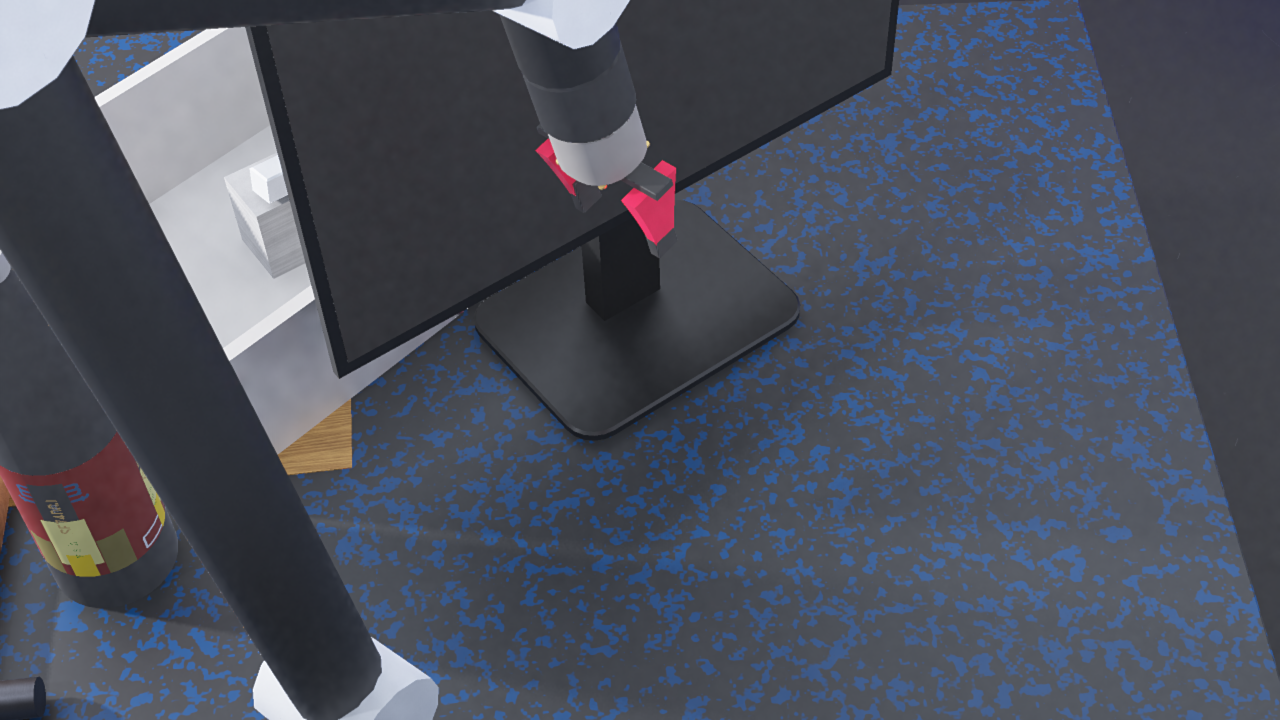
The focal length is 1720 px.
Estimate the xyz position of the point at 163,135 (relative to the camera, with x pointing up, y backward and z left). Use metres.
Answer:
(0.186, -1.426, 0.395)

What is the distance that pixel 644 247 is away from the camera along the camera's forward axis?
131.8cm

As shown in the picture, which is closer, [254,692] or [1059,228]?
[254,692]

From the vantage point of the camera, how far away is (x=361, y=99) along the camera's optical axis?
1.029 meters

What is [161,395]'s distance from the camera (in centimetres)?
70.6

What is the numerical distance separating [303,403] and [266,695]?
322 millimetres

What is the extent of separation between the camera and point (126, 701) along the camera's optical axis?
3.775ft

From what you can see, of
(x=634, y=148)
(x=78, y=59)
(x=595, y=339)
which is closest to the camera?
(x=634, y=148)

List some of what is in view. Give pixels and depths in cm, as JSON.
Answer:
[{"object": "monitor", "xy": [483, 211], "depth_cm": 116.0}]

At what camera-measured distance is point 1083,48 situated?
155.7cm

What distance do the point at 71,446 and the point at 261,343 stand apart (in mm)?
170

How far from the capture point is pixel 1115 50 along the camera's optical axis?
249.3 cm

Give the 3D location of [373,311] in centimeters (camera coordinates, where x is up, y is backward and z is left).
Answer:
(3.3, -115.4, 17.9)

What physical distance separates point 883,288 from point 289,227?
47.6 centimetres

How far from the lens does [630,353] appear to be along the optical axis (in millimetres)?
1323

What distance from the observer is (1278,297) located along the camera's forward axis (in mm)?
2175

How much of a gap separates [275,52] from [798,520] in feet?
1.653

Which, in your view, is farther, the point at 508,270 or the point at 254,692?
the point at 508,270
